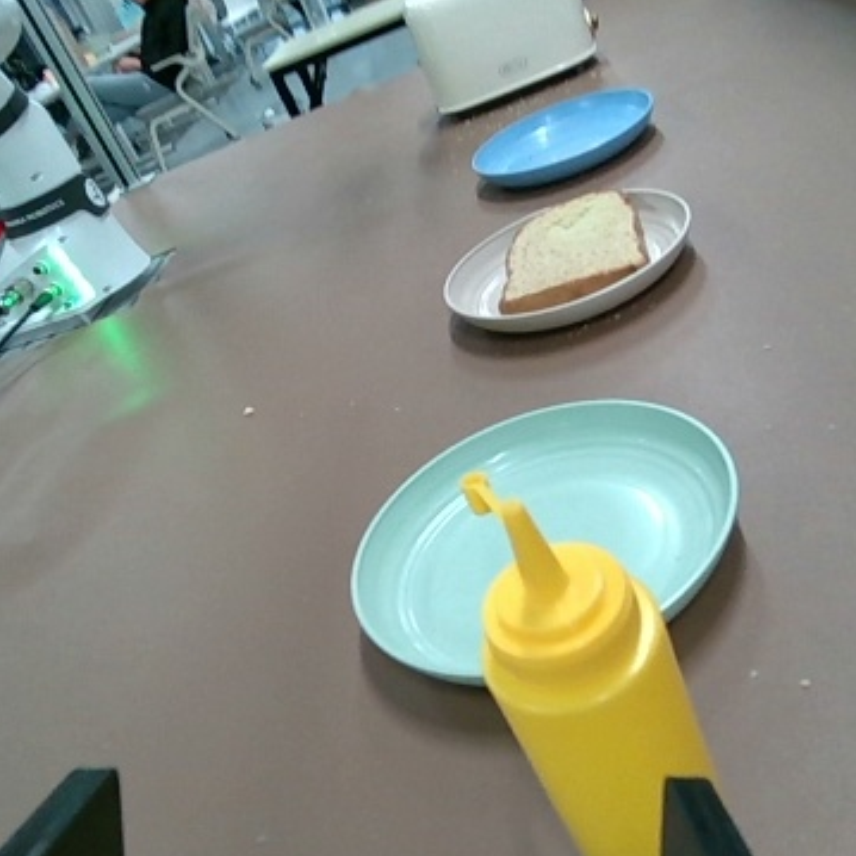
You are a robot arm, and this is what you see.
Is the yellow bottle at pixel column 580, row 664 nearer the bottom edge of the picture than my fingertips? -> No.
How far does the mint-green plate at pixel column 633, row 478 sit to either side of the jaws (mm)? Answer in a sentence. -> Compared with the fingertips, the mint-green plate at pixel column 633, row 478 sits off to the side by 105 mm right.
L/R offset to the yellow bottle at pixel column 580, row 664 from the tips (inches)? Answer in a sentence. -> The side-to-side move that centers the gripper on the yellow bottle at pixel column 580, row 664 is 1.5 in right.
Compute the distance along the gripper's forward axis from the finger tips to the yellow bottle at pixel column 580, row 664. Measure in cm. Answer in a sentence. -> Looking down the gripper's axis, the fingertips are behind the yellow bottle at pixel column 580, row 664 by 5.0 cm.
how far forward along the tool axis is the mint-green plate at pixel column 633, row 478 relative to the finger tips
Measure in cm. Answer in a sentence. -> The approach depth from the fingertips to the mint-green plate at pixel column 633, row 478 is about 32.9 cm.
